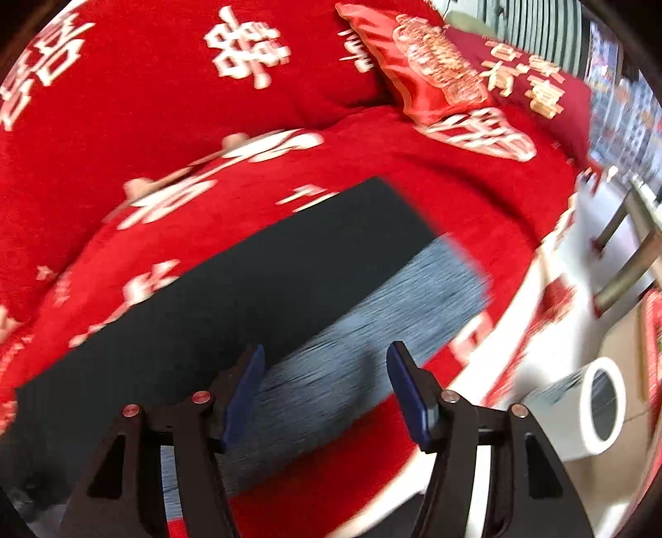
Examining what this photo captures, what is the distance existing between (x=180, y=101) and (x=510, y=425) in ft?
1.629

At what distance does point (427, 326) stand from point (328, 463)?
109 millimetres

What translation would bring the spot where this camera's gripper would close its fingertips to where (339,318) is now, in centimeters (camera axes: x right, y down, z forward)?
(0.7, -1.3, 2.7)

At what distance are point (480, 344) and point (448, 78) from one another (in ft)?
1.897

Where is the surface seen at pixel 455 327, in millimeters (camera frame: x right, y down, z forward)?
(95, 34, 167)

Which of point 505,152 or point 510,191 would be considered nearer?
point 510,191

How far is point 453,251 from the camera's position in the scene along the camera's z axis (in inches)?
6.99

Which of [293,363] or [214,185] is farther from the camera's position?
[214,185]

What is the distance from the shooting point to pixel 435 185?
0.968 ft

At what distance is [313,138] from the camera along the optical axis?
0.396 metres

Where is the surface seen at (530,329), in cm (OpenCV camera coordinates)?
(22.8, 5.3, 21.2)

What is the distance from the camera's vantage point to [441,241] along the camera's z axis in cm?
18.0

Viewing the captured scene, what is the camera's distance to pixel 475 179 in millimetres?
304

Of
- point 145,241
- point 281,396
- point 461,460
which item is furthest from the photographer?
point 145,241

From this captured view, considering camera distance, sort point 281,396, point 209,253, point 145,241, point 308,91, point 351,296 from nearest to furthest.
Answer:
point 281,396 → point 351,296 → point 209,253 → point 145,241 → point 308,91

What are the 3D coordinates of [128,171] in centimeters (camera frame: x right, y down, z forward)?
(-31.6, -17.6, 28.9)

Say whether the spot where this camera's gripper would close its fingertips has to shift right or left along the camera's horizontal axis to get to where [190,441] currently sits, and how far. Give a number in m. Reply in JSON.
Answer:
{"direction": "left", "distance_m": 0.037}

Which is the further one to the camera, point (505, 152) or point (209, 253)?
point (505, 152)

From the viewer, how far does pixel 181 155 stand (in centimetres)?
34.4

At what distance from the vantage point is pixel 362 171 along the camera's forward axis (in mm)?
309

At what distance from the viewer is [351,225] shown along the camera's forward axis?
185 mm

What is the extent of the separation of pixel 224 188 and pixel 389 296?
280mm

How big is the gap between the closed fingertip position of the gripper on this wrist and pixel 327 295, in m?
0.043

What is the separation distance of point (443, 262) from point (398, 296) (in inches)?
1.86

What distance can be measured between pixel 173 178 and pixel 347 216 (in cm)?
35.6

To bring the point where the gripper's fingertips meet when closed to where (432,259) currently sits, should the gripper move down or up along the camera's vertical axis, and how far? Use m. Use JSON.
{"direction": "up", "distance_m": 0.052}

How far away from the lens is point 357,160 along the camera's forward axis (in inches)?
13.17
